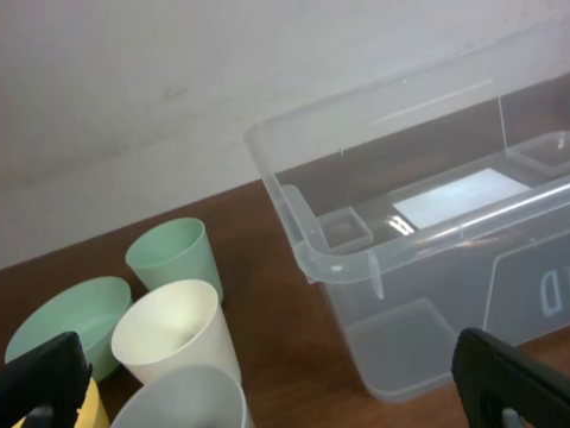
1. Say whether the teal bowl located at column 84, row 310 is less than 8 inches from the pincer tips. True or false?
False
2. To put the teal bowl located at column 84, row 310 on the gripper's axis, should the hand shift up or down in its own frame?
Down
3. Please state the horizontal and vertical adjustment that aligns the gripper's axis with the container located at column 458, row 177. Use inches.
Right 8.6 inches / down 3.5 inches
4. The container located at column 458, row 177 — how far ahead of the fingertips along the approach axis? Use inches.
About 14.1 inches
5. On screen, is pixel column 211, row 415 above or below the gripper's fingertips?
Below
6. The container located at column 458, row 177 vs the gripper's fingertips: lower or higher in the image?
Higher
